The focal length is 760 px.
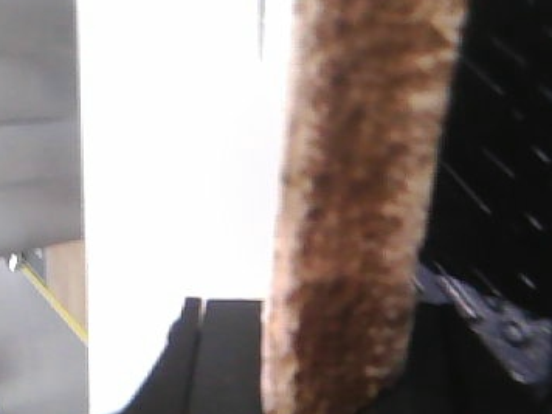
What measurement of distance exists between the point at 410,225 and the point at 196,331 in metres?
0.037

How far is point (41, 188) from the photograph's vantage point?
4.343 ft

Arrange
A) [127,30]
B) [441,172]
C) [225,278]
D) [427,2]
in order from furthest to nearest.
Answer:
[127,30], [225,278], [441,172], [427,2]

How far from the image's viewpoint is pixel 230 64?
1.165 ft

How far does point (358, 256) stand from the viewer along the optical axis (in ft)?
0.259

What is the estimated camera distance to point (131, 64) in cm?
45.6

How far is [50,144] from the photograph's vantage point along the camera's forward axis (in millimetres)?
1362

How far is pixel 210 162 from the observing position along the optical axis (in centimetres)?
38.4

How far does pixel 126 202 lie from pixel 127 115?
5.6cm

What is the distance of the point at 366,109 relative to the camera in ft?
0.240

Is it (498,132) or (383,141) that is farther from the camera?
(498,132)

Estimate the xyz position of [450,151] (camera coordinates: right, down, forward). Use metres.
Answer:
(0.039, -0.012, 0.166)

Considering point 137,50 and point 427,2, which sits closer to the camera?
point 427,2

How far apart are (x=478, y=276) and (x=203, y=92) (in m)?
0.244

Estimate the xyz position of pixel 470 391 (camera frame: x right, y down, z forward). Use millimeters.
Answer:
(23, 21, 89)

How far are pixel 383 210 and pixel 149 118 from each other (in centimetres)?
37.8

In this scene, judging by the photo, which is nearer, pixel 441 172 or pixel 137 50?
pixel 441 172

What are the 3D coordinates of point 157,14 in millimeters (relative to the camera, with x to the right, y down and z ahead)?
(-65, -105, 418)

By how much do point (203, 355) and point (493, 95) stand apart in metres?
0.088

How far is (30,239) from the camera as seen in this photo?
1264 mm

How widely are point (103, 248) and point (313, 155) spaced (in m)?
0.474

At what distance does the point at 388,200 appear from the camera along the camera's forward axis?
7.7 cm

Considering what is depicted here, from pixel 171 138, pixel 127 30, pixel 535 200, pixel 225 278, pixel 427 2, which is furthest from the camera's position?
pixel 127 30
